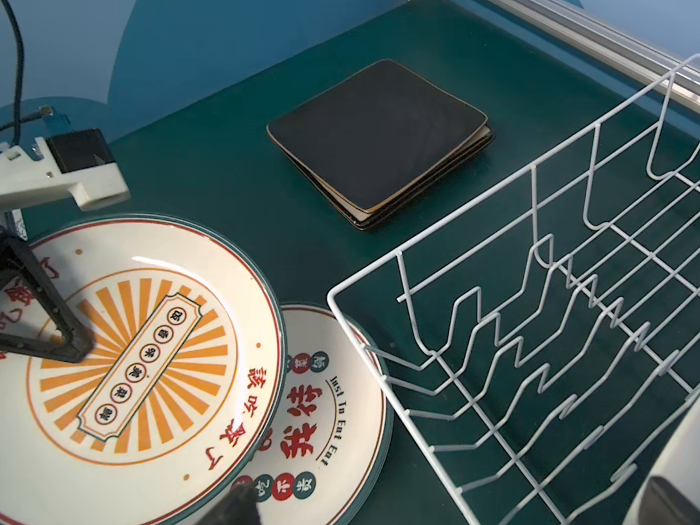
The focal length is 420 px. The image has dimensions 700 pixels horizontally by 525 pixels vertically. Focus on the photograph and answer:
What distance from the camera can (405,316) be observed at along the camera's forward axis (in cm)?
41.4

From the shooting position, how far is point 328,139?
0.533m

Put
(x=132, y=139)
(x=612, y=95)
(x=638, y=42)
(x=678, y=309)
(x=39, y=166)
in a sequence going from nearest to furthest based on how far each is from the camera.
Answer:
1. (x=39, y=166)
2. (x=678, y=309)
3. (x=638, y=42)
4. (x=612, y=95)
5. (x=132, y=139)

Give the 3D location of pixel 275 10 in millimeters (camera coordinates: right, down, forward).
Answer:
(-115, -392, 740)

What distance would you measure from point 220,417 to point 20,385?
114mm

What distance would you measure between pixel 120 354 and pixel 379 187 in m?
0.274

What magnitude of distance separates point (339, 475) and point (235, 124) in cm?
48.5

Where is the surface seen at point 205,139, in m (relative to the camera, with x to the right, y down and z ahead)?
(-0.192, -0.162, 0.645)

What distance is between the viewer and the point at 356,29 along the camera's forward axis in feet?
2.427

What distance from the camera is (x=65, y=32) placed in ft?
2.114

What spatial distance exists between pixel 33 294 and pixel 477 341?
0.320m

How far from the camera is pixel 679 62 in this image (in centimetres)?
41.3

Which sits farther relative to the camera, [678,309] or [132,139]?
[132,139]

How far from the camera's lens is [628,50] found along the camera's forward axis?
1.486 ft

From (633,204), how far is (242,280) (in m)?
0.403

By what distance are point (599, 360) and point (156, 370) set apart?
0.346 meters

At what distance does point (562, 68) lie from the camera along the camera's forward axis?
0.573m

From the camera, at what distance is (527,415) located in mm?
333

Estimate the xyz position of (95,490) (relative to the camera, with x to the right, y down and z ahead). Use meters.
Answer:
(-0.144, 0.126, 0.287)

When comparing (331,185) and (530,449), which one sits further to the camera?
(331,185)

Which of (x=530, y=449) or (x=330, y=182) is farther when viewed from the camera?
(x=330, y=182)

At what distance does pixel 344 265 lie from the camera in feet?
1.536

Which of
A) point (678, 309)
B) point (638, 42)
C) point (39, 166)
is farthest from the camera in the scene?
point (638, 42)
